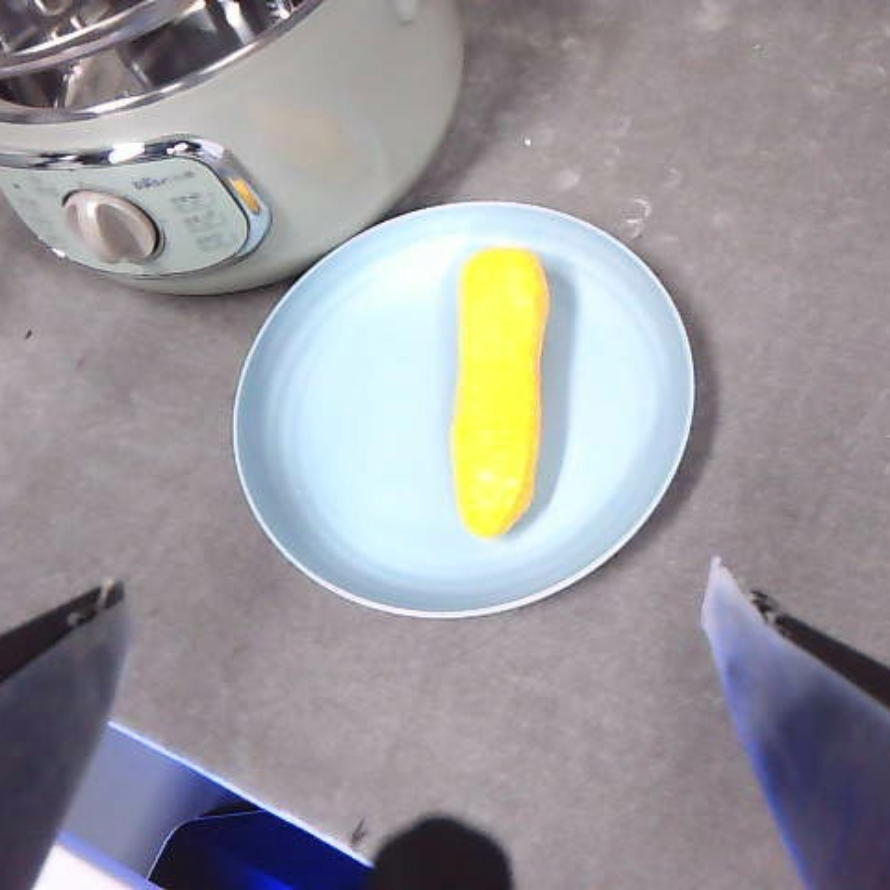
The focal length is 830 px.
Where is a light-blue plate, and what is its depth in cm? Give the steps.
Pixel: (343, 406)
Endpoints: (236, 409), (692, 409)
Apparent size = 692 − 236 = 456 px
Actual size ≈ 19.9 cm
Depth = focal length × actual size ÷ apparent size = 830 × 19.9 ÷ 456 = 36.2 cm
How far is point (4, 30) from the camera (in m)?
0.41
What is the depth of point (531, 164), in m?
0.43
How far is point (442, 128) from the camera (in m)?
0.42
